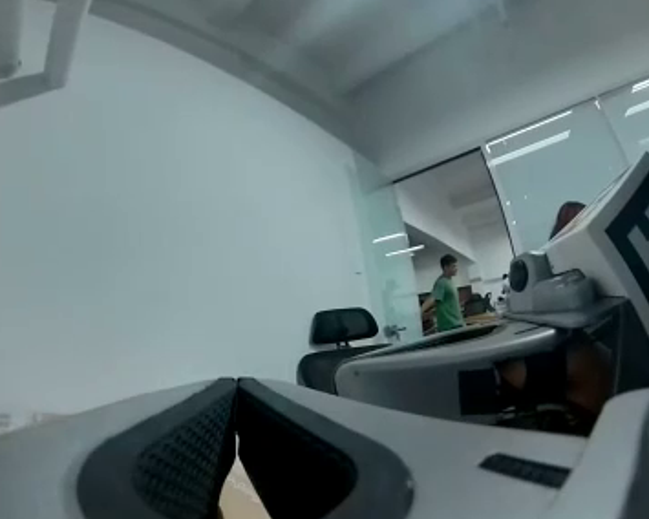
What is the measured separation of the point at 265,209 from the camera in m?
1.331

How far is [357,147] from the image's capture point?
107.18 inches

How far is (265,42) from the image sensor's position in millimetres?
2009

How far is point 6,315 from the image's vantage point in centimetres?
39.7

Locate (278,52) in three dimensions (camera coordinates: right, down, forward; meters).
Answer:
(-0.297, -1.885, 2.128)

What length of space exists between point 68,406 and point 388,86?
3613 mm

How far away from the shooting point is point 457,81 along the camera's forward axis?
97.97 inches

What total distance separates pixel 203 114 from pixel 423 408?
1.395 meters

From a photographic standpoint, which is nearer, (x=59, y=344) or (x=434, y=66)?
(x=59, y=344)

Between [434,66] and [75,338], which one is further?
[434,66]

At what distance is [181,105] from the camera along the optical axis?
1026 mm

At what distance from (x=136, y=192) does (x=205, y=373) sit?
0.707 meters

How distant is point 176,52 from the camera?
1055 millimetres

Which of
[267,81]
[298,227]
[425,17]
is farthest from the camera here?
[425,17]

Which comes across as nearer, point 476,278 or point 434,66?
point 434,66

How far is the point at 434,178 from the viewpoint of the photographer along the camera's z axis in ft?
10.289

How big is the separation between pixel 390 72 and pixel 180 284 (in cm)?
317.1

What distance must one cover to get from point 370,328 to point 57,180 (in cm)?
153.2

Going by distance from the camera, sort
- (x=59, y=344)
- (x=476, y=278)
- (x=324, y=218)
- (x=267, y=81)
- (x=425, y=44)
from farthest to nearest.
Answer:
(x=476, y=278), (x=425, y=44), (x=267, y=81), (x=324, y=218), (x=59, y=344)

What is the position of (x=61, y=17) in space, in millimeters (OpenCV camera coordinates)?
(-681, -718, 372)

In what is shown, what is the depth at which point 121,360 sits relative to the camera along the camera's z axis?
25.59 inches

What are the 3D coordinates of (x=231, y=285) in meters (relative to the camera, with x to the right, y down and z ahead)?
(-0.367, 0.111, 1.058)

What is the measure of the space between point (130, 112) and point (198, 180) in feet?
1.310
